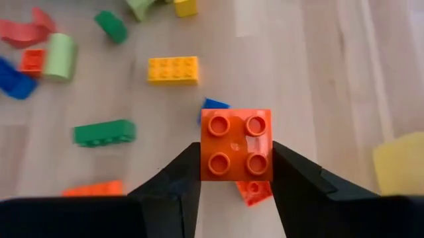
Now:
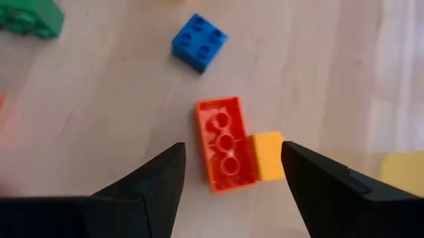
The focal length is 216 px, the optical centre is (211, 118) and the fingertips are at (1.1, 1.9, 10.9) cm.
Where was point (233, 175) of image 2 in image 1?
[256, 194]
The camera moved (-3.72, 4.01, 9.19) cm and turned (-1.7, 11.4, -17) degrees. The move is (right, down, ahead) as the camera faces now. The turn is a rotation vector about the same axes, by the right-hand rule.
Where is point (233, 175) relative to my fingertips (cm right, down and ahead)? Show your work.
Same point in image 1: (256, 194)
Lens distortion: small
Corrected for the turn = (256, 194) rotated by (1.7, -11.4, 17) degrees = (190, 189)
Disparity in x = 190 − 233 = -43 px
Pixels from centre = 190 − 211 = -21 px
Depth = (focal length × move right − pixels from centre × move ahead) / disparity = (216 × (-3.72) − (-21) × 9.19) / (-43) = (-803.52 − (-192.99)) / (-43) = -610.53 / (-43) = 14.2 cm
Right of the camera = (x − centre x) × depth / focal length = (233 − 211) × 14.2 / 216 = 1.4 cm
Down from the camera = (y − centre y) × depth / focal length = (175 − 118) × 14.2 / 216 = 3.7 cm
From the fingertips = (right, down, depth) − fingertips = (1.4, 3.7, 14.2) − (1.1, 1.9, 10.9) = (0.3, 1.8, 3.3) cm
Between the fingers? no
